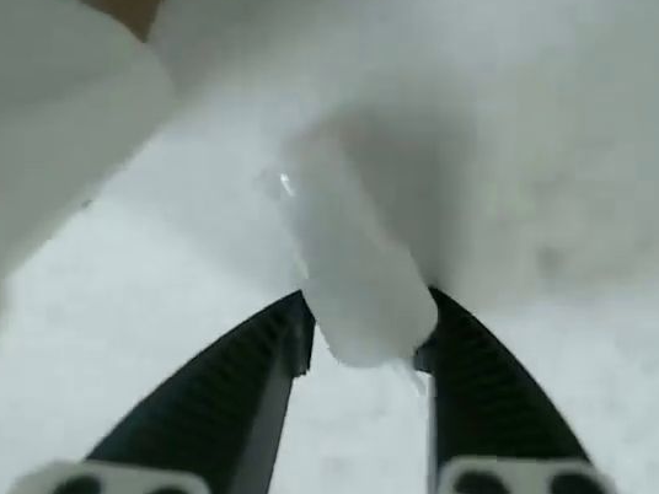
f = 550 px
> How much larger is the depth of the spot at pixel (103, 393) than that of the spot at pixel (317, 23)? No need to be exact.
By about 51 millimeters.
> Estimate the distance between the camera and the spot at pixel (357, 55). No need to be exact.
Estimated at 105 millimeters.
> Is the spot at pixel (512, 252) located more distant from the camera compared to the spot at pixel (480, 386)? Reply YES or NO.
YES.
> What's the depth of the spot at pixel (323, 262) in this frame? No need to be exact.
Somewhere near 118 millimeters.
